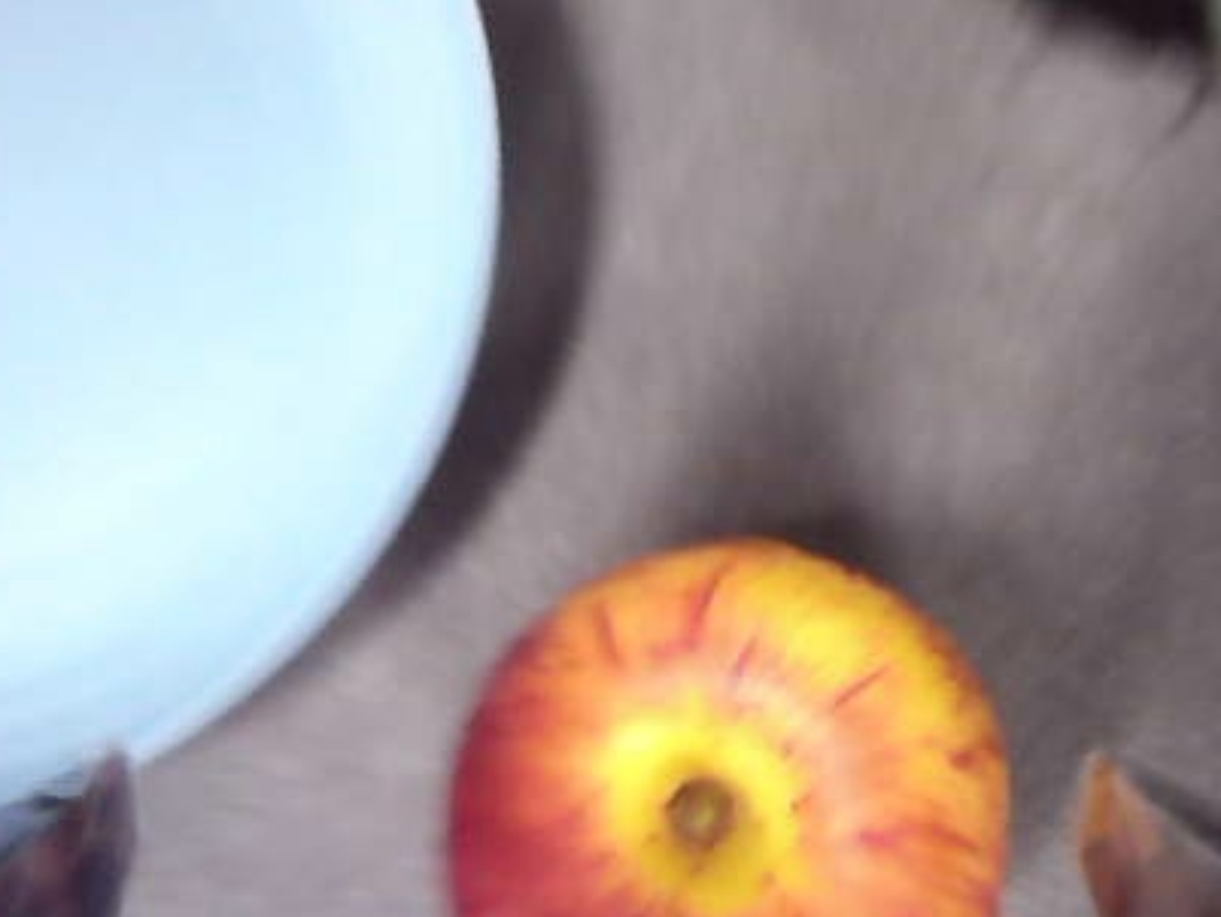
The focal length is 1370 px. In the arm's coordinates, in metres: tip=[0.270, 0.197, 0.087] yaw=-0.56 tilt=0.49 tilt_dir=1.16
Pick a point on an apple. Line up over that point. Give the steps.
Apple: at (727, 821)
Spot straight below the gripper: (627, 778)
Gap right in the picture ≈ 0.011 m
Gap up in the picture ≈ -0.004 m
Picture right, in the arm's axes = (cos(yaw), sin(yaw)) = (cos(-0.56), sin(-0.56)) = (0.847, -0.531)
Picture up, in the arm's axes = (-sin(yaw), cos(yaw)) = (0.531, 0.847)
Move = gap right × picture right + gap up × picture up = 0.011 × (0.847, -0.531) + (-0.004) × (0.531, 0.847) = (0.007, -0.009) m
New position = tip + move = (0.270, 0.197) + (0.007, -0.009) = (0.277, 0.188) m
Distance to move = √(0.007² + (-0.009)²) = 0.011 m
Lined up already (within 0.02 m)? 0.011 < 0.02, so yes
